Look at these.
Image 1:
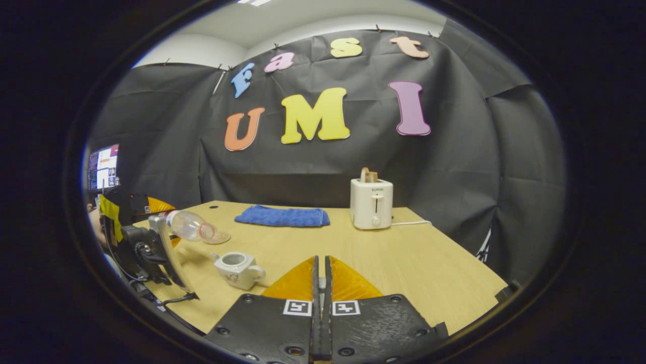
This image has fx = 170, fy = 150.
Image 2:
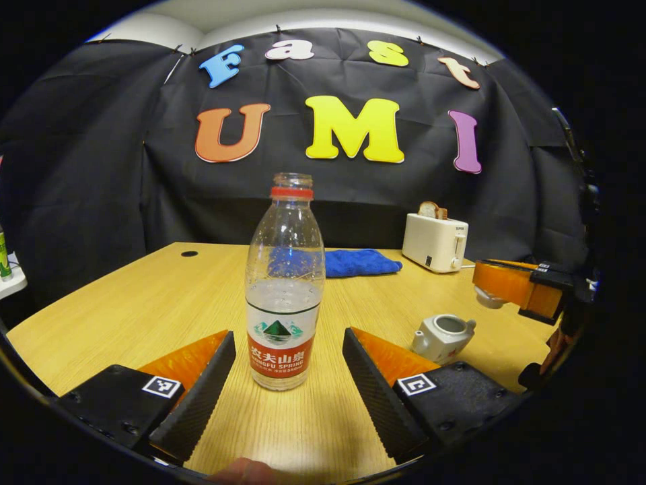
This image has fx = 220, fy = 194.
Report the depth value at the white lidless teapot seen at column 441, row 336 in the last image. That's 16.8cm.
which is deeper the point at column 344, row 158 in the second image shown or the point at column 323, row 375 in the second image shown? The point at column 344, row 158 in the second image shown lies farther out.
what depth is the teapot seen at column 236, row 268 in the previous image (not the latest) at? About 18.4cm from the camera.
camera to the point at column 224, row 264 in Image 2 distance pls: It's about 48.4cm away.
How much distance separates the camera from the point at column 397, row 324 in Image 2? Estimated at 28.3cm.
